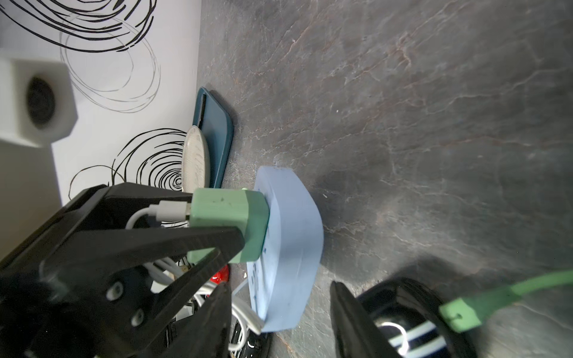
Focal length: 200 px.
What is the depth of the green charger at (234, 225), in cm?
11.4
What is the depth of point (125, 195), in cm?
12.6
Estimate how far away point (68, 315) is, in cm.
8.5
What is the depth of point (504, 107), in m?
0.099
